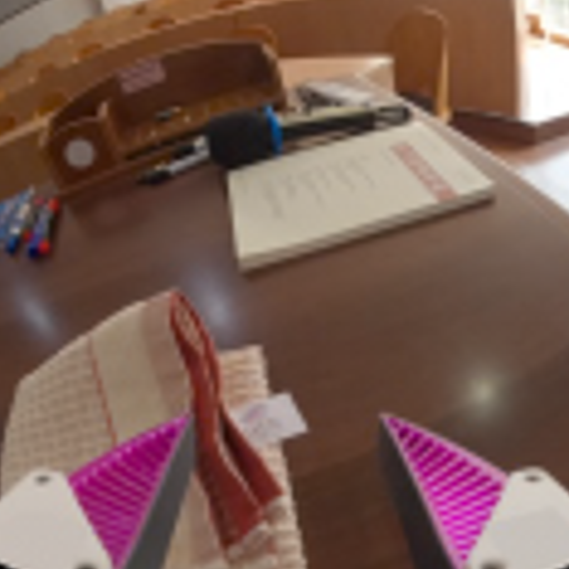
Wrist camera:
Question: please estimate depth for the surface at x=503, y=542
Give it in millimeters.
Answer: 69 millimeters.

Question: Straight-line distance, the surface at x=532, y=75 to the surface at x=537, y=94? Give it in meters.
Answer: 0.446 meters.

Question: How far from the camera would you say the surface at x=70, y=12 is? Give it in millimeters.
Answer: 5156 millimeters.

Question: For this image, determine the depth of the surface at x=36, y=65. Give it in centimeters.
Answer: 401.7 centimeters.

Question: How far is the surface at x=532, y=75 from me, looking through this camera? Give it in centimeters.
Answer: 265.1 centimeters.

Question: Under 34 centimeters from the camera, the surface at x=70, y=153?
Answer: No.

